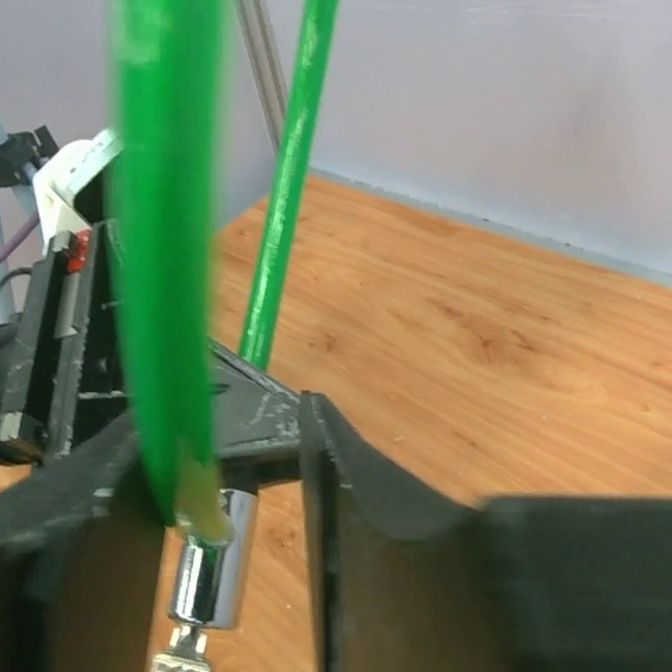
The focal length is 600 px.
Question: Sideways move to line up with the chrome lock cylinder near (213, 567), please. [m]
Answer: left by 0.007 meters

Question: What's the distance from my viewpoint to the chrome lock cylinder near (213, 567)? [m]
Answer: 0.176 meters

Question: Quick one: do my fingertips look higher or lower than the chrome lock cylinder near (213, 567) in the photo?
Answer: higher

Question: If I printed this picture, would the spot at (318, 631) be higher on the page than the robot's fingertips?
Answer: no

